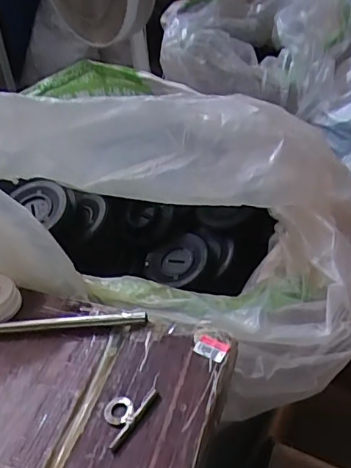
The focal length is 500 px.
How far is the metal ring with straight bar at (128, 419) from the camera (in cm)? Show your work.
Opposite edges: (155, 388), (108, 448)
Physical size ≈ 7.5 cm
Size in pixels = √((155 - 108)² + (448 - 388)²) = 76 px
Depth = focal length · physical size / size in pixels = 500 · 7.5 / 76 = 49.3 cm
